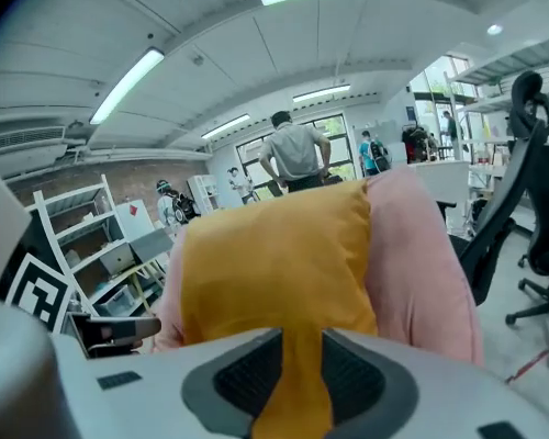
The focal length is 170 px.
(1) From the point at (183, 166), how far is the point at (287, 150)?
1: 23.9 ft 2: 13.5 ft 3: 7.6 ft
Solution: 2: 13.5 ft
(2) I need to know which of the point at (161, 254) and the point at (428, 272) is farther from the camera.
1: the point at (161, 254) 2: the point at (428, 272)
Solution: 1: the point at (161, 254)
(3) Find the depth of the point at (418, 169).
1: 4.9 ft 2: 18.9 ft 3: 9.6 ft 4: 2.5 ft
Solution: 1: 4.9 ft
